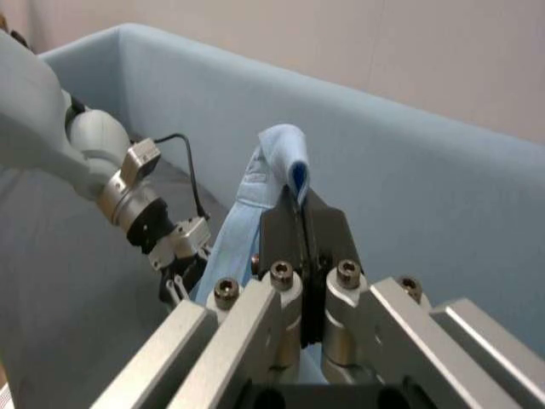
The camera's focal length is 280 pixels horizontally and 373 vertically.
Operator: From the camera's viewpoint, is the spot at (x=285, y=153) closer in than point (x=325, y=187)? (yes/no)
Robot: yes
Operator: Give me the direct distance from point (x=287, y=209) to point (x=534, y=342). Answer in m.
Robot: ~0.583 meters
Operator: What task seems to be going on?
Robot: Two robot arms seem to be handling a piece of light blue fabric.
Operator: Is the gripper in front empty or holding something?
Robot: Holding something
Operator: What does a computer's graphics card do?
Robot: It processes and renders images and video for the display.
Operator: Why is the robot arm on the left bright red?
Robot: It isn't red; it's white and grey.
